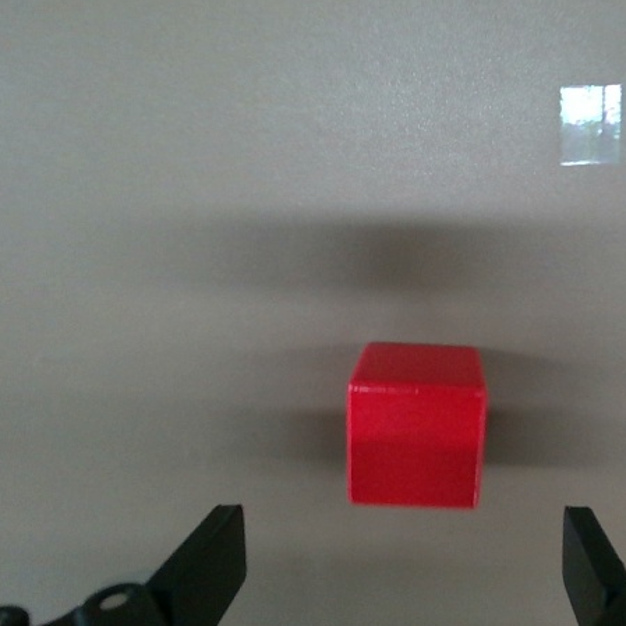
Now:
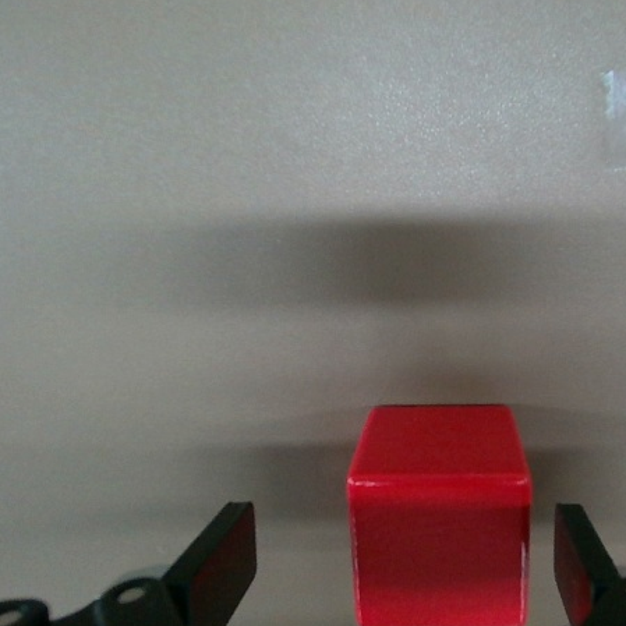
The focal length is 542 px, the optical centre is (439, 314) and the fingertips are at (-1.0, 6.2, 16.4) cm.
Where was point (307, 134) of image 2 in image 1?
[327, 122]
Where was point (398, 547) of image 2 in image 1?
[383, 439]
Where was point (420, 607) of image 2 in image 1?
[398, 487]
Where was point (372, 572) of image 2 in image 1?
[363, 458]
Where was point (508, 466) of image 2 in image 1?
[471, 383]
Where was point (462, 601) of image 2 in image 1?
[430, 484]
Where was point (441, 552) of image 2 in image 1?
[416, 444]
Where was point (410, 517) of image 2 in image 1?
[394, 416]
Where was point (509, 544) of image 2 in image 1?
[469, 440]
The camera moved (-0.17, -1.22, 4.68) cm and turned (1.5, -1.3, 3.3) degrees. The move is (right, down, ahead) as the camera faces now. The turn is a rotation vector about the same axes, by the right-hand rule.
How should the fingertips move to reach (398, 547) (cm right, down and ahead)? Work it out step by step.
Same point in image 1: (383, 439)
Lens distortion: small
With the camera's turn undone = (383, 439) rotated by (-1.5, 1.3, -3.3) degrees = (403, 456)
Parallax in y = 456 - 547 = -91 px
Pixels from centre = 456 - 314 = 142 px
Depth = (focal length * move down - pixels from centre * move ahead) / parallax = (542 * (-1.22) - 142 * 4.68) / (-91) = (-661.24 - 664.56) / (-91) = -1325.8 / (-91) = 14.6 cm
Right of the camera = (x - centre x) * depth / focal length = (398 - 439) * 14.6 / 542 = -1.1 cm
Down from the camera = (y - centre y) * depth / focal length = (547 - 314) * 14.6 / 542 = 6.3 cm
Offset = (right, down, depth) - fingertips = (-1.1, 6.3, 14.6) - (-1.0, 6.2, 16.4) = (-0.1, 0.1, -1.8) cm
Between the fingers? yes
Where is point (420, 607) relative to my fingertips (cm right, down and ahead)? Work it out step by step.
Same point in image 1: (398, 487)
Lens distortion: small
With the camera's turn undone = (398, 487) rotated by (-1.5, 1.3, -3.3) degrees = (421, 504)
Parallax in y = 504 - 607 = -103 px
Pixels from centre = 504 - 314 = 190 px
Depth = (focal length * move down - pixels from centre * move ahead) / parallax = (542 * (-1.22) - 190 * 4.68) / (-103) = (-661.24 - 889.2) / (-103) = -1550.44 / (-103) = 15.1 cm
Right of the camera = (x - centre x) * depth / focal length = (420 - 439) * 15.1 / 542 = -0.5 cm
Down from the camera = (y - centre y) * depth / focal length = (607 - 314) * 15.1 / 542 = 8.2 cm
Offset = (right, down, depth) - fingertips = (-0.5, 8.2, 15.1) - (-1.0, 6.2, 16.4) = (0.5, 2.0, -1.3) cm
Between the fingers? no
